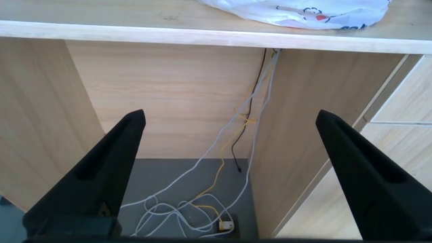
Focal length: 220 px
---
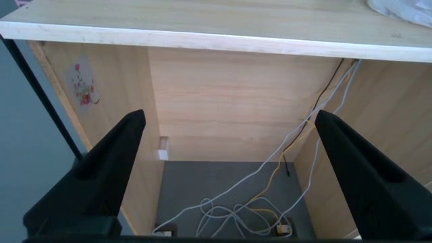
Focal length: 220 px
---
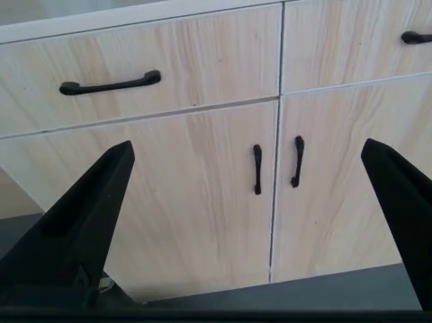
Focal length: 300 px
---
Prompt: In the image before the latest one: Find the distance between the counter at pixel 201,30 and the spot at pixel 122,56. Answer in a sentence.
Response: The vector from the counter at pixel 201,30 to the spot at pixel 122,56 has a length of 13.7 inches.

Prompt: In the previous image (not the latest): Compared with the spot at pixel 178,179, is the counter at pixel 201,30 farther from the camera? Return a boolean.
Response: false

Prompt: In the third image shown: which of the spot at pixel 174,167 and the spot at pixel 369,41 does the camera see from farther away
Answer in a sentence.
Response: Between the spot at pixel 174,167 and the spot at pixel 369,41, the more distant from the lens is the spot at pixel 174,167.

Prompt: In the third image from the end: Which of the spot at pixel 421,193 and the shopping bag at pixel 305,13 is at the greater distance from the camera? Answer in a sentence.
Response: For the spot at pixel 421,193 versus the shopping bag at pixel 305,13, the deeper object is the shopping bag at pixel 305,13.

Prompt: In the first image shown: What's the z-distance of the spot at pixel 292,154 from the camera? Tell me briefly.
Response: The depth of the spot at pixel 292,154 is 26.0 inches.

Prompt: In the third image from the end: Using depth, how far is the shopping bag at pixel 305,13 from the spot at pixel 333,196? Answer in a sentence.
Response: Going straight from the shopping bag at pixel 305,13 to the spot at pixel 333,196 covers 19.3 inches.

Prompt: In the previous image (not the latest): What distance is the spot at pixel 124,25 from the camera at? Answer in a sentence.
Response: The camera sees the spot at pixel 124,25 at a depth of 8.7 inches.

